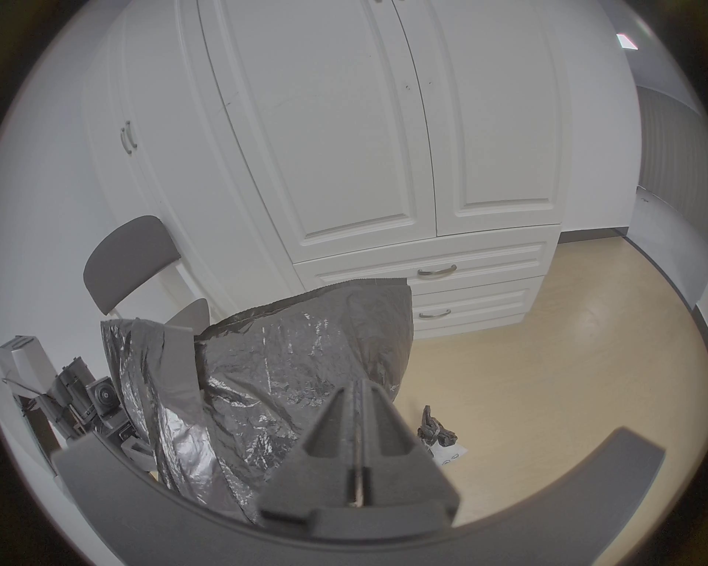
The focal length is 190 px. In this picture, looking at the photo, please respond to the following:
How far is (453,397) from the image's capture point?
52.5 cm

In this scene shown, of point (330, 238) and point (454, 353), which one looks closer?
point (330, 238)

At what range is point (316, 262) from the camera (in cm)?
52.8

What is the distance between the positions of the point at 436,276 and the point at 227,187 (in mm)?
613

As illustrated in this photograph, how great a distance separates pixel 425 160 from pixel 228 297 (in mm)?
787

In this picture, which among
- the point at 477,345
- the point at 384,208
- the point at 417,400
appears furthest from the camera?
the point at 477,345

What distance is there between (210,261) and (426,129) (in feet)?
2.38

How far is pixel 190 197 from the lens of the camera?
1.357 feet

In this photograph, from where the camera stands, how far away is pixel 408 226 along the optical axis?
17.29 inches

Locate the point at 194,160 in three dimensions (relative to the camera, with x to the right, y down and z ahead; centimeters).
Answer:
(-41.4, -31.8, 34.9)

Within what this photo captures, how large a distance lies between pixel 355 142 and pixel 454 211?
0.27 meters

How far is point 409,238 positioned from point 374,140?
0.24m

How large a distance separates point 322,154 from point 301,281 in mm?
360

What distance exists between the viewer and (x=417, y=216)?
0.42 meters

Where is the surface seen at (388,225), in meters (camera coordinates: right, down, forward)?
(0.084, -0.140, 0.444)

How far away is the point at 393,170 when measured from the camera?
1.184ft

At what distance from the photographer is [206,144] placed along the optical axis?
32.6 cm

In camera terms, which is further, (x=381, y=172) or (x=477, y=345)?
(x=477, y=345)

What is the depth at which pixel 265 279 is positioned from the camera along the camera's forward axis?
1.930ft

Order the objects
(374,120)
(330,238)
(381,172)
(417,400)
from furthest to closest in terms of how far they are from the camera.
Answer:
(417,400) > (330,238) > (381,172) > (374,120)

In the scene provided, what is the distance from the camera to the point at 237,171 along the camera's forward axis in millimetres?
375

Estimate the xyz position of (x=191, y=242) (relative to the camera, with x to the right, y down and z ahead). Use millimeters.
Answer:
(-545, -138, 514)

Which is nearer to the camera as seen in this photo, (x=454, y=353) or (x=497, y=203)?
(x=497, y=203)
